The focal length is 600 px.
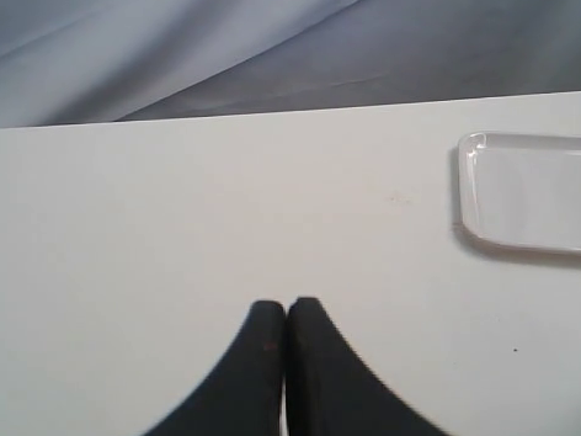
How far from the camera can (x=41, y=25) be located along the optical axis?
3.419ft

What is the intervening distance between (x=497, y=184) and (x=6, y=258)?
0.406 metres

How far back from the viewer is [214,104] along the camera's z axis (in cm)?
117.8

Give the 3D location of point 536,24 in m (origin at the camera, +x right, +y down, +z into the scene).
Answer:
(0.481, -0.380, 1.197)

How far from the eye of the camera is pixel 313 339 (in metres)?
0.108

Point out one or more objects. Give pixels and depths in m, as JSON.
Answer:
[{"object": "tray", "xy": [529, 190], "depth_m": 0.516}]

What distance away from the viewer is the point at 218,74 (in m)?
1.146

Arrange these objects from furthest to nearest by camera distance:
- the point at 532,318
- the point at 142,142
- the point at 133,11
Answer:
1. the point at 133,11
2. the point at 142,142
3. the point at 532,318

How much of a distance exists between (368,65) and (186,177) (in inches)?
28.48

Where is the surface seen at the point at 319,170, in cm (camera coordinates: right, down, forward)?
(2.7, -4.4, 56.0)

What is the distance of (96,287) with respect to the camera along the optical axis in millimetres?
432

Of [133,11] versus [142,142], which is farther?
[133,11]

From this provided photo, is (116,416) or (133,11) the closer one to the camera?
(116,416)

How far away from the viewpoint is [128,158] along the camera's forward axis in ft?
1.965

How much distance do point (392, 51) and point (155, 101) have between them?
46.7cm

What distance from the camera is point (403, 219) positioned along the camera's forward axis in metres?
0.487

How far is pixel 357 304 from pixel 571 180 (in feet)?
0.816

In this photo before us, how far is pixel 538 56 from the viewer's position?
1.239 meters
